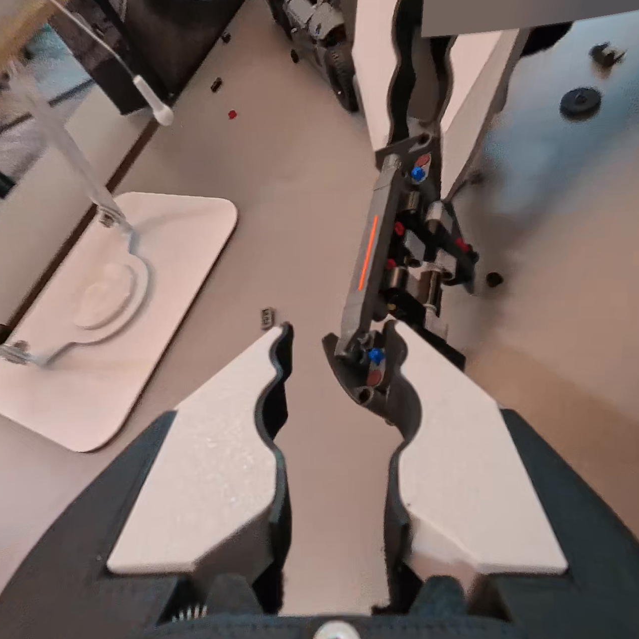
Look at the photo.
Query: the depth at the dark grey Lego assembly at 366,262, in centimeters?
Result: The dark grey Lego assembly at 366,262 sits about 14.3 centimeters away.
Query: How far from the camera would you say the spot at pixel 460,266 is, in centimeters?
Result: About 18.5 centimeters from the camera.
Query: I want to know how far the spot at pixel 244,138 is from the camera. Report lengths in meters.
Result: It's about 0.407 meters away.
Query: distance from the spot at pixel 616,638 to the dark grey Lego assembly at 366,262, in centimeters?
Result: Best guess: 11.7 centimeters.
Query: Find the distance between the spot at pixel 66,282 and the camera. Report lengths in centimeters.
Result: Close to 38.1 centimeters.
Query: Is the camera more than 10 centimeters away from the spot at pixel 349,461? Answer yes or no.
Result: Yes
